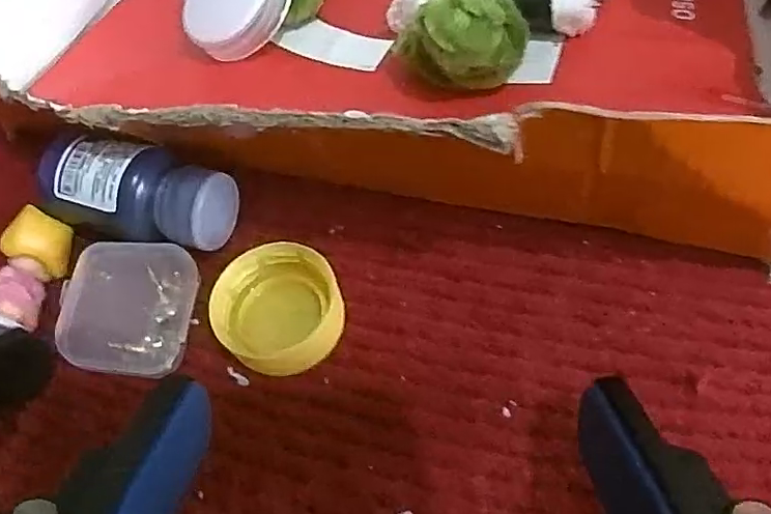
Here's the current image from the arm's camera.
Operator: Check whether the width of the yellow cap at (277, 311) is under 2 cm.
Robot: no
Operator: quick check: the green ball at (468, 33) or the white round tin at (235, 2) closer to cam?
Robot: the green ball
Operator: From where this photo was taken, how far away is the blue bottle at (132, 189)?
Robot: 15 cm
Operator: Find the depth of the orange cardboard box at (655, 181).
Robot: 12 cm
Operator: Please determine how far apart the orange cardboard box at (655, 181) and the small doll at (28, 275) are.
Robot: 16 cm
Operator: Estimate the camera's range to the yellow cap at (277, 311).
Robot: 15 cm
